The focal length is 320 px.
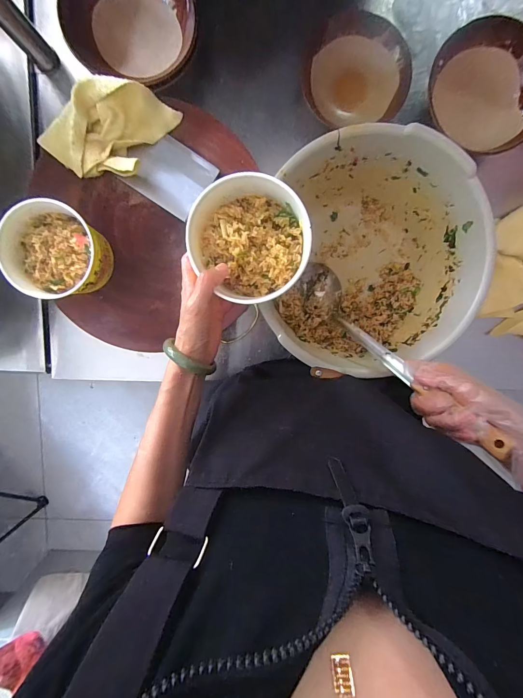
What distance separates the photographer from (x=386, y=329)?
0.53m

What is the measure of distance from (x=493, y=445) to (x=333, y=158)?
404 millimetres

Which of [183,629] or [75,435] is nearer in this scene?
[183,629]

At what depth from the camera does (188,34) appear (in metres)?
0.46

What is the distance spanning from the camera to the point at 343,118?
1.673ft

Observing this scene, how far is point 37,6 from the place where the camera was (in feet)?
1.77

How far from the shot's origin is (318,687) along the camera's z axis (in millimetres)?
132

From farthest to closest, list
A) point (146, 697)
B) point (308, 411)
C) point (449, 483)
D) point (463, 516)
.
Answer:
point (308, 411) → point (449, 483) → point (463, 516) → point (146, 697)

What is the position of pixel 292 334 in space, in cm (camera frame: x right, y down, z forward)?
(4.6, -2.2, 48.0)

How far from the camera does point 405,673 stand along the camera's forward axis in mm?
134

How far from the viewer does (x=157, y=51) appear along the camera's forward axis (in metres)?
0.50

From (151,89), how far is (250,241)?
332 mm

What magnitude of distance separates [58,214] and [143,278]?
0.475ft

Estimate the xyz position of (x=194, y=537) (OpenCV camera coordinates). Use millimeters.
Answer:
(-40, 113, 194)

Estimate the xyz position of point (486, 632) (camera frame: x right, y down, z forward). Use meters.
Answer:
(0.099, 0.124, 0.142)

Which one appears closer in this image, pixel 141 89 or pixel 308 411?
pixel 308 411

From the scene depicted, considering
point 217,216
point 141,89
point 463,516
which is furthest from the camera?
point 141,89

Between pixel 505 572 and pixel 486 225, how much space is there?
0.42 metres

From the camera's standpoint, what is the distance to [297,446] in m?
0.24

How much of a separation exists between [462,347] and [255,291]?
642 millimetres

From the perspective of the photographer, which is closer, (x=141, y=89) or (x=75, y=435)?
(x=141, y=89)

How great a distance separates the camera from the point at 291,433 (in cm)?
25.3

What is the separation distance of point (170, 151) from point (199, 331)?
13.45 inches
